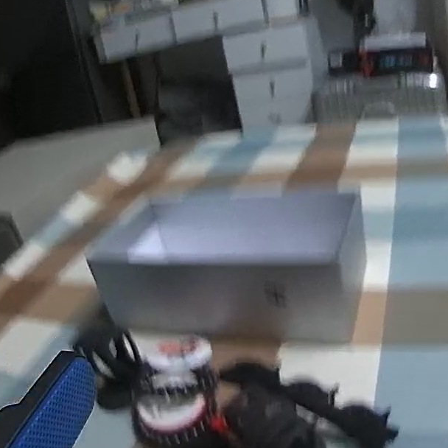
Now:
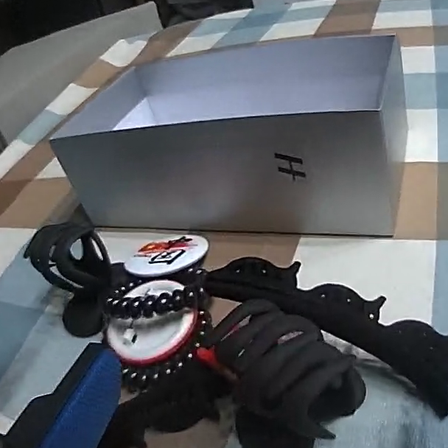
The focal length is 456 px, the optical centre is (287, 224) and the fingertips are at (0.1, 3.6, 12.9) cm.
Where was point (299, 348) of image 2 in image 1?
[281, 412]
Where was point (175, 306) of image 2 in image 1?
[189, 391]
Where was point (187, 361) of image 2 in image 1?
[201, 431]
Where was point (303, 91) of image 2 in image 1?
[283, 234]
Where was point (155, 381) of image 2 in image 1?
[177, 444]
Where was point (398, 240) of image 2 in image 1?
[353, 347]
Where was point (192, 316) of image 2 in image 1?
[203, 399]
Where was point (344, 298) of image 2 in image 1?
[312, 390]
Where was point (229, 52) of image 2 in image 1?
[226, 196]
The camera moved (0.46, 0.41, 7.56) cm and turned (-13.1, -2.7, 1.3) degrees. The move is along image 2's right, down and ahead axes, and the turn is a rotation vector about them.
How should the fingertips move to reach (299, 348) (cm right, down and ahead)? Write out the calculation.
Same point in image 1: (281, 412)
Lens distortion: too large to triangulate
Estimated depth ≈ 12.3 cm
Right of the camera ≈ 0.4 cm
Down from the camera ≈ 3.5 cm
Offset = (right, down, depth) − fingertips = (0.4, 3.5, 12.3) − (0.1, 3.6, 12.9) = (0.3, -0.1, -0.6) cm
Would closing now pinch that exact spot? yes
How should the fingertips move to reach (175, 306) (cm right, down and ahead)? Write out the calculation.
Same point in image 1: (189, 391)
Lens distortion: large, but it has little effect on this depth
Corrected for the turn = (189, 391) rotated by (13.1, 2.7, -1.3) degrees = (218, 281)
Shift in x = 218 − 175 = 43 px
Pixels from centre = 218 − 287 = -69 px
Depth = (focal length × move right − pixels from centre × move ahead) ÷ shift = (456 × 0.46 − (-69) × 7.56) ÷ 43 = (209.76 − (-521.64)) ÷ 43 = 731.4 ÷ 43 = 17.0 cm
Right of the camera ≈ -4.3 cm
Down from the camera ≈ 3.2 cm
Offset = (right, down, depth) − fingertips = (-4.3, 3.2, 17.0) − (0.1, 3.6, 12.9) = (-4.4, -0.4, 4.1) cm
Would closing now pinch that exact spot? no
